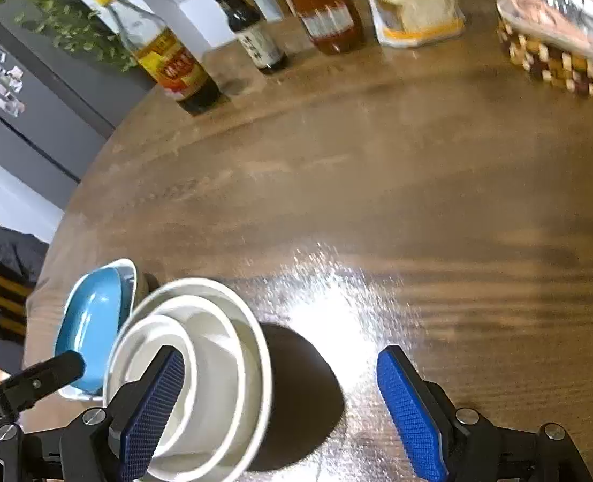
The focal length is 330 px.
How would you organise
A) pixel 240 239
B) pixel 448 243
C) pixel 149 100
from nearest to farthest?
pixel 448 243 < pixel 240 239 < pixel 149 100

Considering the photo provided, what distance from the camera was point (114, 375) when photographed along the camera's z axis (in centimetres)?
17.9

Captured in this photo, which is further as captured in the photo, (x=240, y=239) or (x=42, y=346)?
(x=42, y=346)

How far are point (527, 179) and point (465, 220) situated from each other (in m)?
0.063

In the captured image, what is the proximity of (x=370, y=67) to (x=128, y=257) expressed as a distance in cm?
35.7

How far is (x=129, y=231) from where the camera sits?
377 mm

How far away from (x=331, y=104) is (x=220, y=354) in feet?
0.892

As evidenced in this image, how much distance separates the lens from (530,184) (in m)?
0.193

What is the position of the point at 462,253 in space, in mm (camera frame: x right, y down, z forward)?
(108, 7, 195)

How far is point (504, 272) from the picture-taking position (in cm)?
17.6

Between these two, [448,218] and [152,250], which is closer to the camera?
[448,218]

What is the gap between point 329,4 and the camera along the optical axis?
0.310 m

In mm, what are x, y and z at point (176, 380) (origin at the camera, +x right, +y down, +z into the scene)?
(-43, 50, 106)

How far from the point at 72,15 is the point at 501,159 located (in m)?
1.531

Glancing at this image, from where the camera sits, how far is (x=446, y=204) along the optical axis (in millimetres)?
216

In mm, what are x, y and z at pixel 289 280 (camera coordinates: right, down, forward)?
(-5, 29, 241)

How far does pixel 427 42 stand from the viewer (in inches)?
12.37

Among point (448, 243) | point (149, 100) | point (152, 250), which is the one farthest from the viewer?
point (149, 100)

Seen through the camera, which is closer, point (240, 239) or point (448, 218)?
point (448, 218)

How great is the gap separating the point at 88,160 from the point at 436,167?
1.488 meters

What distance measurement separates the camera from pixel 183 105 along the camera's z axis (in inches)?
17.21

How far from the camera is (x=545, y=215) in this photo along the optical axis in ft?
0.585

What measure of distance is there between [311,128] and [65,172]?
5.076ft
